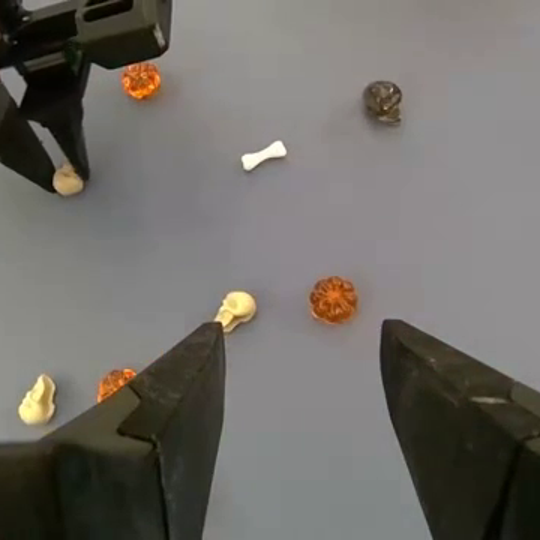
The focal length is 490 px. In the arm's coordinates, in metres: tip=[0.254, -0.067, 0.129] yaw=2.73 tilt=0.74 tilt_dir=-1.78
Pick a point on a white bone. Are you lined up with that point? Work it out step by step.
White bone: pixel (275, 150)
Where the gripper would land if lowered straight down: (327, 399)
Gap right in the picture ≈ -0.021 m
Gap up in the picture ≈ 0.133 m
Picture right, in the arm's axes = (cos(yaw), sin(yaw)) = (cos(2.73), sin(2.73)) = (-0.916, 0.400)
Picture up, in the arm's axes = (-sin(yaw), cos(yaw)) = (-0.400, -0.916)
Move = gap right × picture right + gap up × picture up = -0.021 × (-0.916, 0.400) + 0.133 × (-0.400, -0.916) = (-0.034, -0.130) m
New position = tip + move = (0.254, -0.067) + (-0.034, -0.130) = (0.220, -0.197) m
Length of the move = √((-0.034)² + (-0.130)²) = 0.134 m
Lined up (within 0.02 m)? 0.134 ≥ 0.02, so no
